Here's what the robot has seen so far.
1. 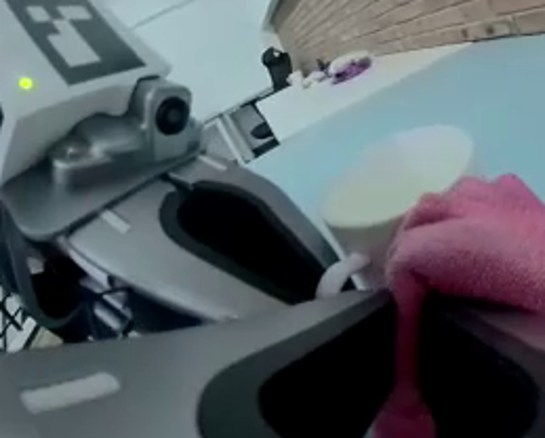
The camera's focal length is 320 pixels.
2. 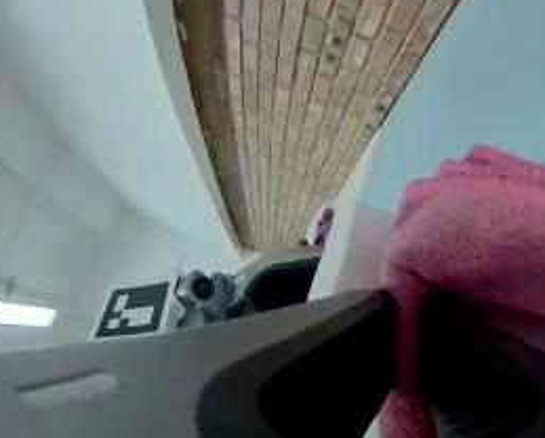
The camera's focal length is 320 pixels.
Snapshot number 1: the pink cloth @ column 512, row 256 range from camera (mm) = 75
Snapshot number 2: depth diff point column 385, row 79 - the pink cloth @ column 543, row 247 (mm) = 531
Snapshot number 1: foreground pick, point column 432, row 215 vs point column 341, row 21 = point column 432, row 215
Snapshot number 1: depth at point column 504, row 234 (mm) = 79
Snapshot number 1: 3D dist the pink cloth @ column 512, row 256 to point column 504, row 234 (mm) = 7
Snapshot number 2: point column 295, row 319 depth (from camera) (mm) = 92
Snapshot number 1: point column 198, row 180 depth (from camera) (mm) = 160
